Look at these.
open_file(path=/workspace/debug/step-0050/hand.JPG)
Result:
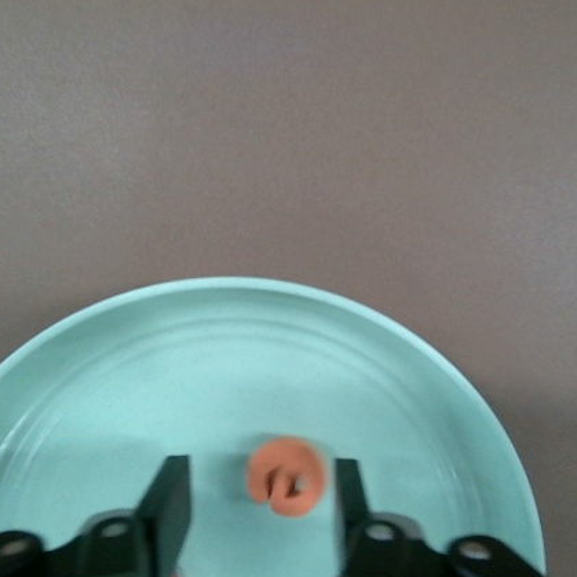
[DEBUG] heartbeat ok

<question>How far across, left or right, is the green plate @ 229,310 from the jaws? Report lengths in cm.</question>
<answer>left: 1.1</answer>
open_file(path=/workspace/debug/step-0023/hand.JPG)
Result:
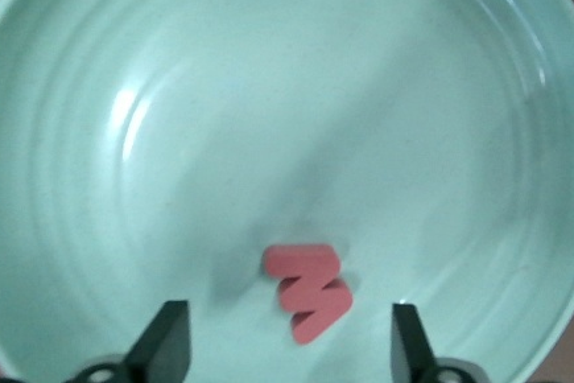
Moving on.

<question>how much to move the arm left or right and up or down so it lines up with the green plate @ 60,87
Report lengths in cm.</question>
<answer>left: 6.7; up: 7.7</answer>
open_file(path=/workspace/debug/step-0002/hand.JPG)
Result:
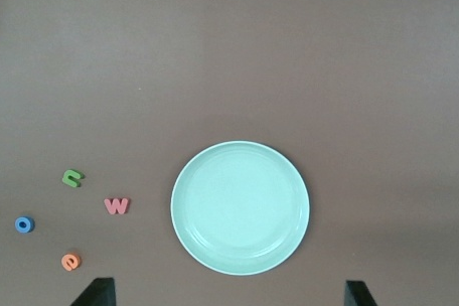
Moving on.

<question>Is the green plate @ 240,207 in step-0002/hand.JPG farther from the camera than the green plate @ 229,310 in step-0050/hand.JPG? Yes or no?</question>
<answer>Yes</answer>
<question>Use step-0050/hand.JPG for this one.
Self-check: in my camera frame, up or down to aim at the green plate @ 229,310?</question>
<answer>up</answer>
